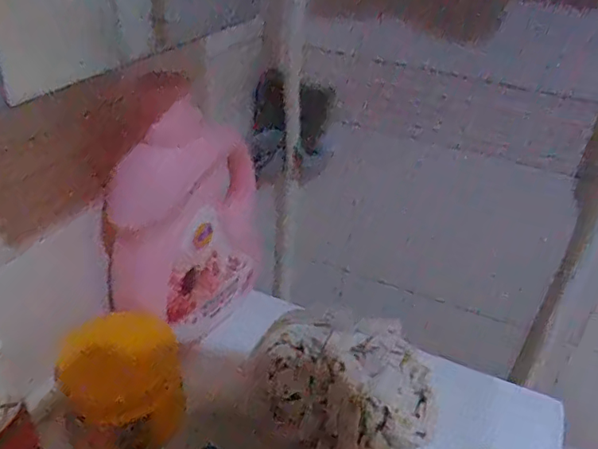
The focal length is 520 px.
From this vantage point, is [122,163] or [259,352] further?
[259,352]

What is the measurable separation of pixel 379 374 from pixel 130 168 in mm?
298

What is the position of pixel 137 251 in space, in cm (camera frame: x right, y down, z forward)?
(-15.2, 2.5, 49.0)

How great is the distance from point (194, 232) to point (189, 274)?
4.8 centimetres

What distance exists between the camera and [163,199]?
46.8 centimetres

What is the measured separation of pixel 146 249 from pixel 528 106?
0.34 meters

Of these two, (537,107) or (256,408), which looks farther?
(256,408)

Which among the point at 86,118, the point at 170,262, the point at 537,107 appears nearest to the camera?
the point at 537,107

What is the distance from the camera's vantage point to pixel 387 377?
49.6 cm

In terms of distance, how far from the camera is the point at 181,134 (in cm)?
44.9

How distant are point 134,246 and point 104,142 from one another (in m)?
0.10

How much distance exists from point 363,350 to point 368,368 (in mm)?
17

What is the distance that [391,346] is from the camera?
0.51m

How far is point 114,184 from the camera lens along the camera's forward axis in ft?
1.54

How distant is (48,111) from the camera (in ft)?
1.46

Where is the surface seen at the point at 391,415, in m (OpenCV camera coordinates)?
(0.084, 0.173, 0.472)

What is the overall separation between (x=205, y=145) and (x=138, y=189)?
0.07 meters

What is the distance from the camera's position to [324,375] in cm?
46.9

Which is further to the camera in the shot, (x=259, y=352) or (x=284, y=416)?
(x=259, y=352)

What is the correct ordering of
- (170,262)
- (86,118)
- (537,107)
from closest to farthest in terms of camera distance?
(537,107) → (86,118) → (170,262)

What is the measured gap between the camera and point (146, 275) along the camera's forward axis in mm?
497

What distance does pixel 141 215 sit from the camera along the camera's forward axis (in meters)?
0.48

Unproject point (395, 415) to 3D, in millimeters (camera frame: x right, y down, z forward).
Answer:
(87, 173, 473)
